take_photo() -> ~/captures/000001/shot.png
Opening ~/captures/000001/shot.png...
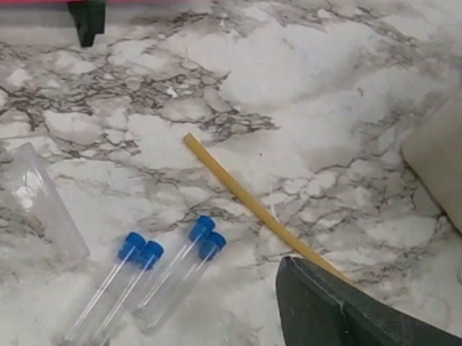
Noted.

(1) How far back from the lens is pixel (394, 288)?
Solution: About 46.9 centimeters
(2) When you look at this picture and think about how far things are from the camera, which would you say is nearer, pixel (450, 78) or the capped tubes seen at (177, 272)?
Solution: The capped tubes seen at (177, 272)
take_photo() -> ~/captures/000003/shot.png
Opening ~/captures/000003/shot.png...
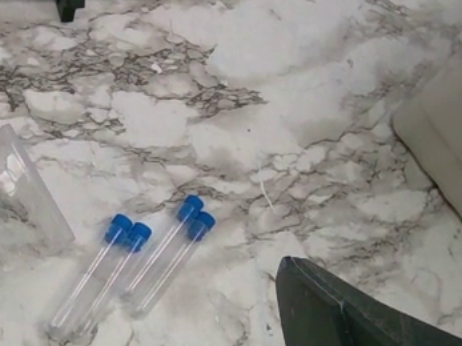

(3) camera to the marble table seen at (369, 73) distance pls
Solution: About 52.3 centimeters
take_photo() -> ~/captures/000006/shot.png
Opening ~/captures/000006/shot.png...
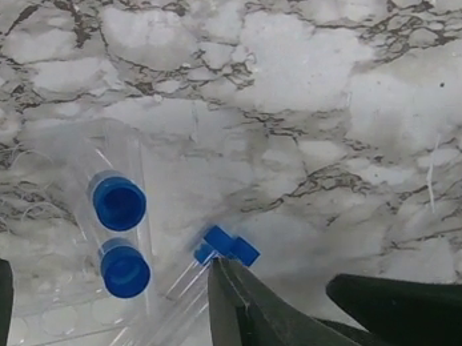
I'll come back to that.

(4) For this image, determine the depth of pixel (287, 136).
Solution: About 26.3 centimeters
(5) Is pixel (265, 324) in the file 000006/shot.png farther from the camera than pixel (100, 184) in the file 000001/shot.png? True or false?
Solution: False
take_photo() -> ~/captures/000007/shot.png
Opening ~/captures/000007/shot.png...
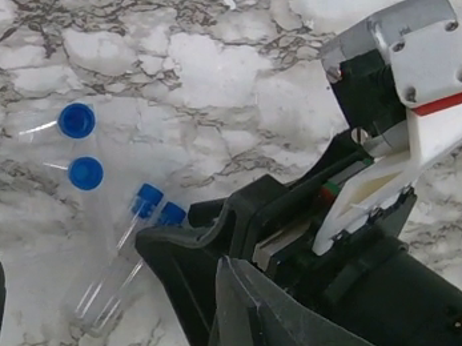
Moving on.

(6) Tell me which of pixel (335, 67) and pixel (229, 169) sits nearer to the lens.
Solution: Pixel (335, 67)
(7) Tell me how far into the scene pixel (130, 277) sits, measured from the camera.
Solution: About 31.3 centimeters
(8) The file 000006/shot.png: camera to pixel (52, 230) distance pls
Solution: About 22.8 centimeters
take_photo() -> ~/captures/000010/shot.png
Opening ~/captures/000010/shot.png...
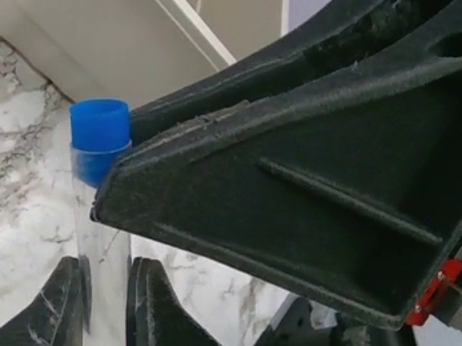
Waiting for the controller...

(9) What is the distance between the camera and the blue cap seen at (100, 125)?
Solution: About 12.1 centimeters
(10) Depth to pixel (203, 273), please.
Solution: About 54.3 centimeters
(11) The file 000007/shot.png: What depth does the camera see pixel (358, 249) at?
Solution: About 21.6 centimeters
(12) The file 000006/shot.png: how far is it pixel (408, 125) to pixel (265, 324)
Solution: About 21.1 centimeters
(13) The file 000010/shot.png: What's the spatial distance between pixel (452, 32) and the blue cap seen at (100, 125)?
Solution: About 7.6 centimeters
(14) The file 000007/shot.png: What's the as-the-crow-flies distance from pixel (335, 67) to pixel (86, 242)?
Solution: About 17.9 centimeters
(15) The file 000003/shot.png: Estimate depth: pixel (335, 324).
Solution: About 11.1 centimeters
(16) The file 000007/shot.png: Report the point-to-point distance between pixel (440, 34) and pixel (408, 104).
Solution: About 1.9 centimeters
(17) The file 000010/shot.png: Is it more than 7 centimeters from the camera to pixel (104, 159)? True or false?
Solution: True
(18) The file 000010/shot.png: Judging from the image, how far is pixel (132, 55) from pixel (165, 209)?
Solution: About 31.1 centimeters
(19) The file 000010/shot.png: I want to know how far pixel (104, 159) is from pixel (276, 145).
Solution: About 3.6 centimeters
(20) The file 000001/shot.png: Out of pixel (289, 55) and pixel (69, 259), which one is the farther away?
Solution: Pixel (289, 55)
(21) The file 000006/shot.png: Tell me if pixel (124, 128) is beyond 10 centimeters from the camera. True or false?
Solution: True
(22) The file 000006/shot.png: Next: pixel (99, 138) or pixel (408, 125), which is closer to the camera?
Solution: Pixel (99, 138)
